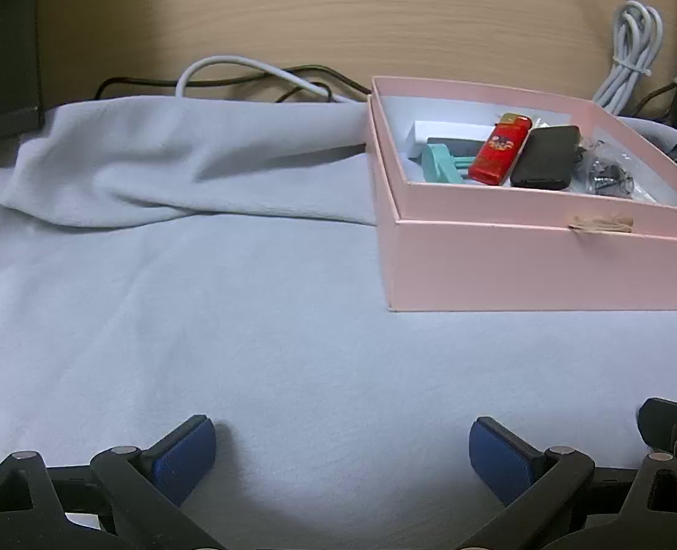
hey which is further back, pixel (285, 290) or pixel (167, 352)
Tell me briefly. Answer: Pixel (285, 290) is farther.
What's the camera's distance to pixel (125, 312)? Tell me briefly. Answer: Pixel (125, 312) sits about 8.6 inches away.
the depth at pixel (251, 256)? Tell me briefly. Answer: It's 10.3 inches away.
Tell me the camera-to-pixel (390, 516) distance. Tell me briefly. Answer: 5.3 inches or so.
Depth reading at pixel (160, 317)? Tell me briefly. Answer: Approximately 8.6 inches.
